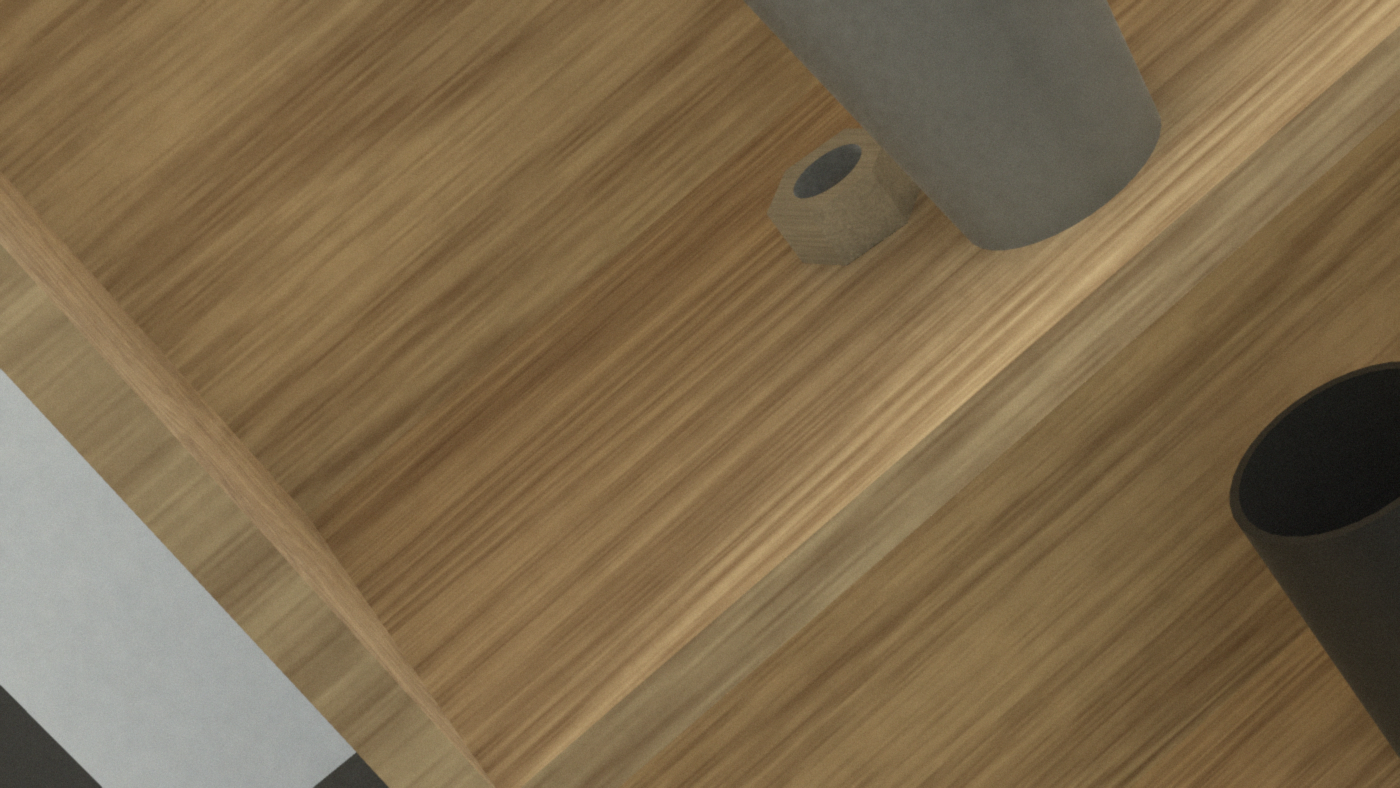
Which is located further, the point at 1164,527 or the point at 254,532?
the point at 1164,527

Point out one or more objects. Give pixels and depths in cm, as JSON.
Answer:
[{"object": "nut", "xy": [842, 199], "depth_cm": 68.5}]

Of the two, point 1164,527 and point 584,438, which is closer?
point 584,438

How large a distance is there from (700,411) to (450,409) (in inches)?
4.48

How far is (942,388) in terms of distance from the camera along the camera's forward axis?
0.619 metres

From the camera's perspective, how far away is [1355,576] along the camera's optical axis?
75.8cm

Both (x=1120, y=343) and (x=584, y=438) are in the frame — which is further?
(x=584, y=438)

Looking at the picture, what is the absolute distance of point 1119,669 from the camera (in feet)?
2.887

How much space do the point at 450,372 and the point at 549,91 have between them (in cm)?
8.2

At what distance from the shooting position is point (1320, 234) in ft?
2.827

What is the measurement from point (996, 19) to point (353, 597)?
0.677 ft

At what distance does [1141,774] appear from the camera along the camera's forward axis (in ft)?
2.932

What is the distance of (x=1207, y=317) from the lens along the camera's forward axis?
2.808 ft

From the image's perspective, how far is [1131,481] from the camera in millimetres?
863

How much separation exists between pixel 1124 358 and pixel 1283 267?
58 millimetres

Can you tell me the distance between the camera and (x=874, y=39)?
610mm

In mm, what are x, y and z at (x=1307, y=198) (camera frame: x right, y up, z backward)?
(185, 60, -857)

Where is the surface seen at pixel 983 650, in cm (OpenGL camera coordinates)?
(8.7, -7.9, -86.1)
